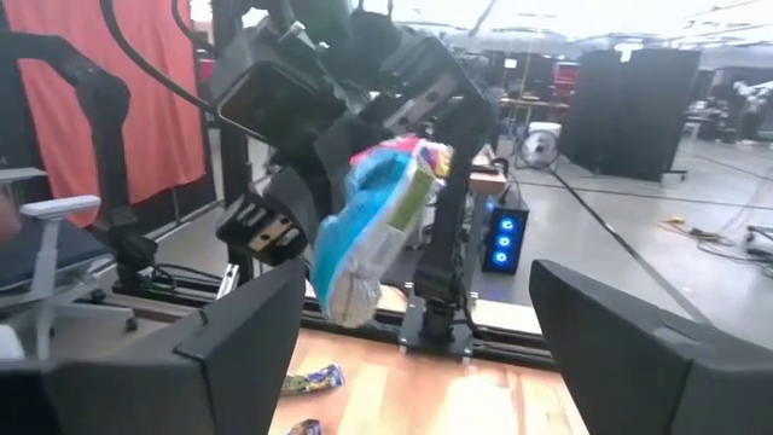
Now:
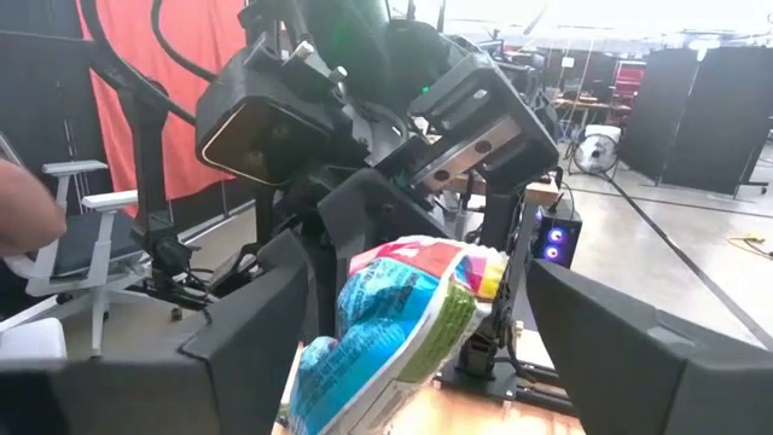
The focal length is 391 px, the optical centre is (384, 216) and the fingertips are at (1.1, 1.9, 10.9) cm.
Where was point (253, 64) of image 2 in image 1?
[258, 38]
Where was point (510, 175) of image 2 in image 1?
[454, 124]
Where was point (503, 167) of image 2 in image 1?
[448, 115]
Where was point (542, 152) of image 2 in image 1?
[476, 105]
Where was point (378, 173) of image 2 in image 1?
[357, 117]
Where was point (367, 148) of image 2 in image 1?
[346, 104]
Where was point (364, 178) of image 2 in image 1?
[347, 121]
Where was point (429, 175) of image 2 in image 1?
[394, 121]
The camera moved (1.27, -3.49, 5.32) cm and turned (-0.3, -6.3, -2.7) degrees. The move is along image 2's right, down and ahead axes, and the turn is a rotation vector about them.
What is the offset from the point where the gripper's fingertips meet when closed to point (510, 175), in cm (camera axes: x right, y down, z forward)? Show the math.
In image 1: (454, 124)
Lens distortion: small
With the camera's turn undone = (454, 124) rotated by (0.3, 6.3, 2.7) degrees = (504, 124)
Parallax in y = 124 − 175 = -51 px
Pixels from centre = 124 − 216 = -92 px
Depth = (focal length × move down − pixels from centre × move ahead) ÷ parallax = (391 × (-3.49) − (-92) × 5.32) ÷ (-51) = (-1364.59 − (-489.44)) ÷ (-51) = -875.15 ÷ (-51) = 17.2 cm
Right of the camera = (x − centre x) × depth ÷ focal length = (510 − 384) × 17.2 ÷ 391 = 5.5 cm
Down from the camera = (y − centre y) × depth ÷ focal length = (175 − 216) × 17.2 ÷ 391 = -1.8 cm
From the fingertips = (right, down, depth) − fingertips = (5.5, -1.8, 17.2) − (1.1, 1.9, 10.9) = (4.4, -3.7, 6.3) cm
Between the fingers? no
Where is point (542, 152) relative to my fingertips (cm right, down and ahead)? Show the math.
In image 1: (476, 105)
Lens distortion: small
With the camera's turn undone = (476, 105) rotated by (0.3, 6.3, 2.7) degrees = (528, 105)
Parallax in y = 105 − 152 = -47 px
Pixels from centre = 105 − 216 = -111 px
Depth = (focal length × move down − pixels from centre × move ahead) ÷ parallax = (391 × (-3.49) − (-111) × 5.32) ÷ (-47) = (-1364.59 − (-590.52)) ÷ (-47) = -774.07 ÷ (-47) = 16.5 cm
Right of the camera = (x − centre x) × depth ÷ focal length = (542 − 384) × 16.5 ÷ 391 = 6.7 cm
Down from the camera = (y − centre y) × depth ÷ focal length = (152 − 216) × 16.5 ÷ 391 = -2.7 cm
From the fingertips = (right, down, depth) − fingertips = (6.7, -2.7, 16.5) − (1.1, 1.9, 10.9) = (5.6, -4.6, 5.6) cm
Between the fingers? no
